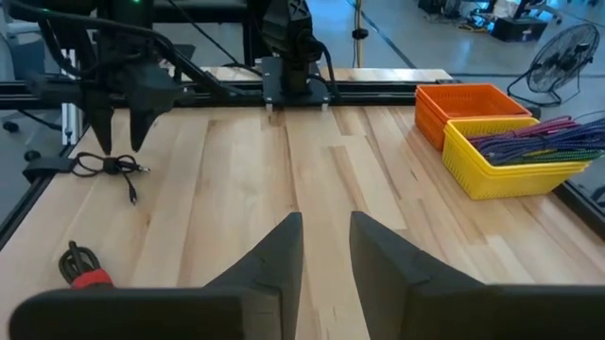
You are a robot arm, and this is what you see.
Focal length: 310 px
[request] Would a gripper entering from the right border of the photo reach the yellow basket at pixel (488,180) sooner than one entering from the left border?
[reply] yes
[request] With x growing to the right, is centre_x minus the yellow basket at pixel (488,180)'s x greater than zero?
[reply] no
